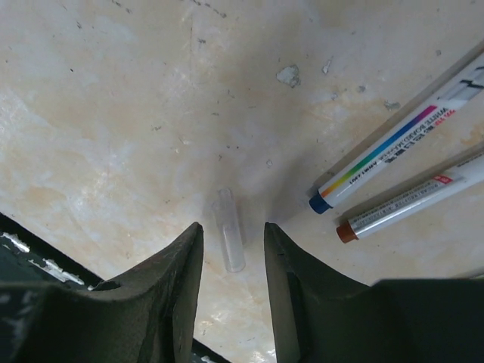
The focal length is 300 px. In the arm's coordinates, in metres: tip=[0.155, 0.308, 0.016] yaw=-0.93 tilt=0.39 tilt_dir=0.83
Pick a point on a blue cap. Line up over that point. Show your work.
Blue cap: pixel (318, 203)
Spot straight below the gripper: (235, 217)
Gap right in the image ≈ 0.039 m
Gap up in the image ≈ 0.016 m
Image right, in the arm's axes = (cos(yaw), sin(yaw)) = (cos(-0.93), sin(-0.93)) = (0.598, -0.802)
Image up, in the arm's axes = (-sin(yaw), cos(yaw)) = (0.802, 0.598)
Move = gap right · image right + gap up · image up = 0.039 · (0.598, -0.802) + 0.016 · (0.802, 0.598) = (0.036, -0.022) m
Target = tip + move = (0.155, 0.308) + (0.036, -0.022) = (0.191, 0.286) m
Length of the move = √(0.036² + (-0.022)²) = 0.042 m
Lined up to begin with (within 0.02 m)? 0.042 ≥ 0.02, so no
